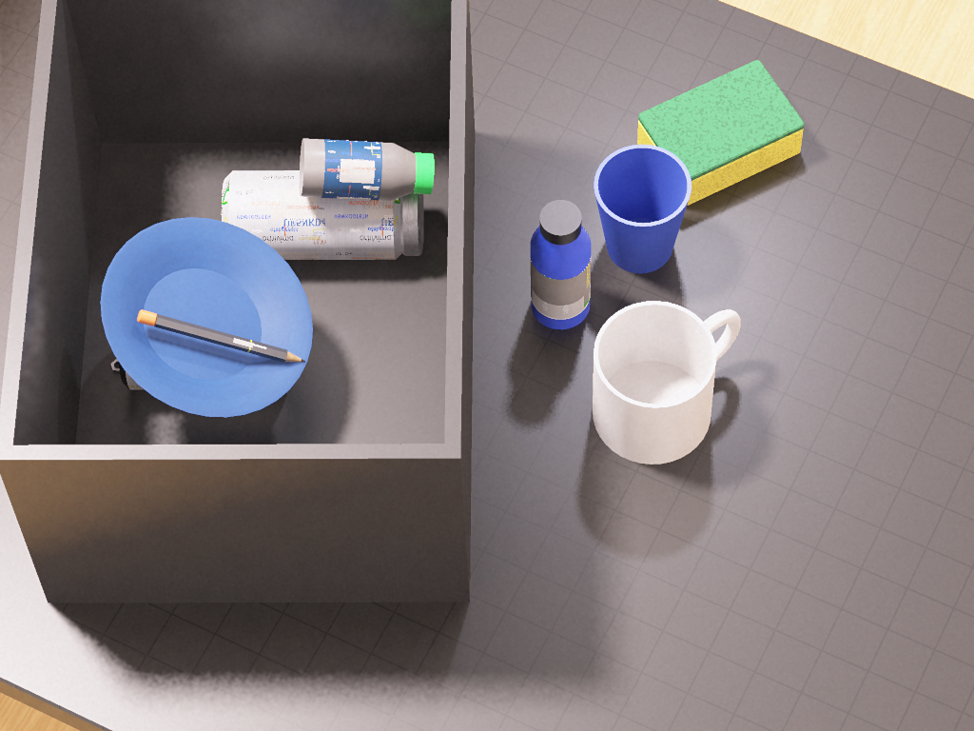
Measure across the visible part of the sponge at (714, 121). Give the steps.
True size ≈ 7.8 cm
Opposite edges: (698, 86), (741, 179)
Apparent size = sqrt((741 - 698)^2 + (179 - 86)^2) = 102 px
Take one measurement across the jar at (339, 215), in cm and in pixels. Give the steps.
True size ≈ 14.9 cm
Opposite edges: (222, 215), (423, 215)
Apparent size = 423 - 222 = 201 px
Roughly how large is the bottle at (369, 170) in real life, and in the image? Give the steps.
True size ≈ 9.8 cm
Opposite edges: (299, 167), (433, 174)
Apparent size = sqrt((433 - 299)^2 + (174 - 167)^2) = 134 px
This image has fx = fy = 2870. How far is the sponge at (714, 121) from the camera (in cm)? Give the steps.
Distance = focal length * true size / apparent size = 2870 * 7.8 / 102 = 219.5 cm
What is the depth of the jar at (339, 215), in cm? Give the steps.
Distance = focal length * true size / apparent size = 2870 * 14.9 / 201 = 212.8 cm
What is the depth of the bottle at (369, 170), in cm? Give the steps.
Distance = focal length * true size / apparent size = 2870 * 9.8 / 134 = 209.9 cm
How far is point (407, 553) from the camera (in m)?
1.97
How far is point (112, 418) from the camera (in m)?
2.11
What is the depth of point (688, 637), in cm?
201.9
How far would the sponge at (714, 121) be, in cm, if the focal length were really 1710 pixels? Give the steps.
Distance = focal length * true size / apparent size = 1710 * 7.8 / 102 = 130.8 cm
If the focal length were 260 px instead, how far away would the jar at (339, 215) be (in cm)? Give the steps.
Distance = focal length * true size / apparent size = 260 * 14.9 / 201 = 19.3 cm
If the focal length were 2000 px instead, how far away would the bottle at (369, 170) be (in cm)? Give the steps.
Distance = focal length * true size / apparent size = 2000 * 9.8 / 134 = 146.3 cm
